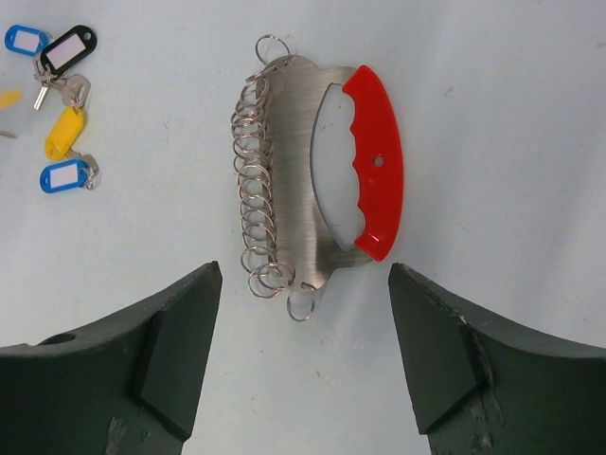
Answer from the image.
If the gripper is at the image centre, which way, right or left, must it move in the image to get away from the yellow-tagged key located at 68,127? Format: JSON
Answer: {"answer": "right"}
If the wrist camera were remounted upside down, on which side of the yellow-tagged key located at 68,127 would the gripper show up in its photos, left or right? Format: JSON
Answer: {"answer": "left"}
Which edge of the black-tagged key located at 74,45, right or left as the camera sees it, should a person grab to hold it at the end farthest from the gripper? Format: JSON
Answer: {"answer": "left"}
